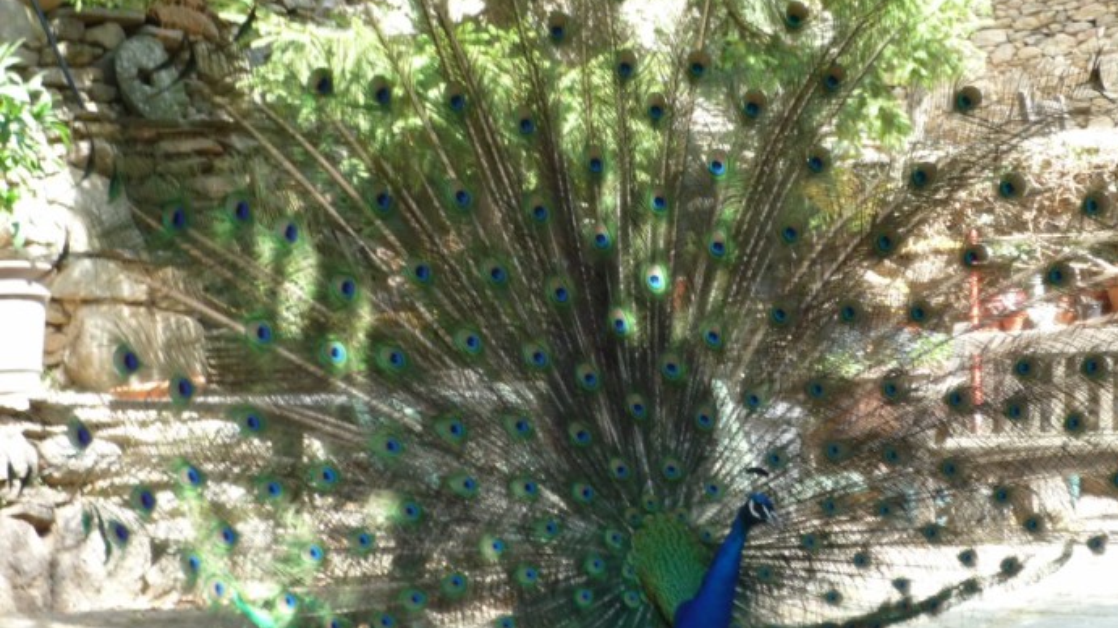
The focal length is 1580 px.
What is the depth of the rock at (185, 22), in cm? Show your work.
Endpoints: (149, 8), (224, 33)
True size ≈ 39.2 cm
Apparent size = √((224 - 149)² + (33 - 8)²) = 79 px
Distance from the camera = focal length · true size / apparent size = 1580 · 39.2 / 79 = 784.0 cm
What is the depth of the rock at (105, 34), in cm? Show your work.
Endpoints: (84, 36), (125, 36)
True size ≈ 24.7 cm
Apparent size = 125 - 84 = 41 px
Distance from the camera = focal length · true size / apparent size = 1580 · 24.7 / 41 = 951.9 cm
